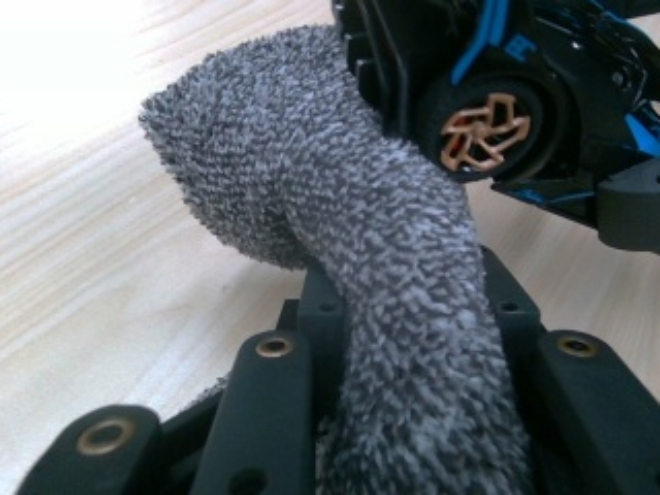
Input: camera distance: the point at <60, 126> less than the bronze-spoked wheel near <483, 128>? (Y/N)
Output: N
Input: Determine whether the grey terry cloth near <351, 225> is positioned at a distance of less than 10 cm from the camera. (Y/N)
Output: Y
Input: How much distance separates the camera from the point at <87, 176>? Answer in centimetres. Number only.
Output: 18.8
